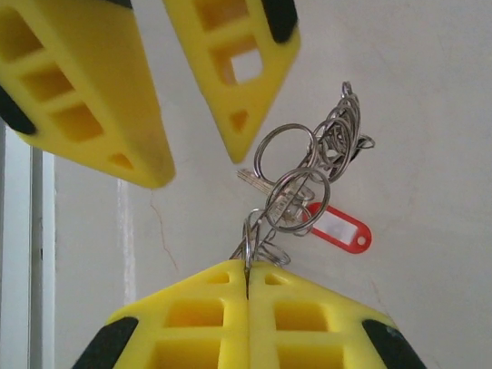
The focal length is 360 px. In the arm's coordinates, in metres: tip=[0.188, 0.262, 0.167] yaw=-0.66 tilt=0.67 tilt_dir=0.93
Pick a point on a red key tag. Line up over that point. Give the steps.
Red key tag: pixel (339, 228)
Going straight down, the gripper lands at: (251, 244)
Offset right in the picture: about 0.060 m
Offset up in the picture: about 0.011 m
Picture right, in the arm's axes = (cos(yaw), sin(yaw)) = (cos(-0.66), sin(-0.66)) = (0.790, -0.613)
Picture up, in the arm's axes = (-sin(yaw), cos(yaw)) = (0.613, 0.790)
Move = offset right * picture right + offset up * picture up = 0.060 * (0.790, -0.613) + 0.011 * (0.613, 0.790) = (0.054, -0.028) m
Target = tip + move = (0.188, 0.262) + (0.054, -0.028) = (0.242, 0.234) m
Distance to move = sqrt(0.054^2 + (-0.028)^2) = 0.061 m
Lined up to begin with (within 0.02 m)? 0.061 >= 0.02, so no
